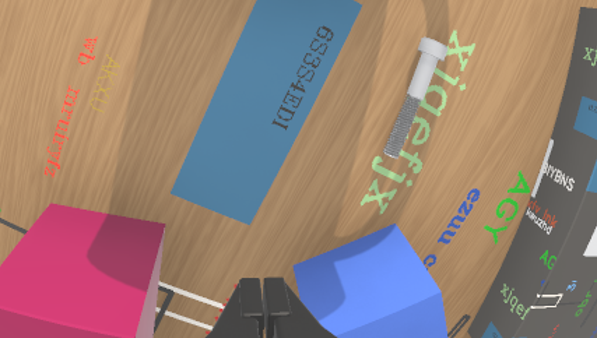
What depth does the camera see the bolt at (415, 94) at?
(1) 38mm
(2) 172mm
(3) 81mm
(2)

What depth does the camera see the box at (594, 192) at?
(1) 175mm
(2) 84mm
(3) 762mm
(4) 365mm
(1)

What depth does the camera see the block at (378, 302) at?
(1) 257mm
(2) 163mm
(2)

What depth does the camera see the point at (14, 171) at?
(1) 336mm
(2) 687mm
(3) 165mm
(3)

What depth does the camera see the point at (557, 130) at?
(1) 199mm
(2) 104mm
(1)

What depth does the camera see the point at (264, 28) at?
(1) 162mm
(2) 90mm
(1)

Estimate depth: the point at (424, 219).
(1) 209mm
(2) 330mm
(1)

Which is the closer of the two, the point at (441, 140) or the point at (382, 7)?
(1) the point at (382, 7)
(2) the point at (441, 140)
(1)

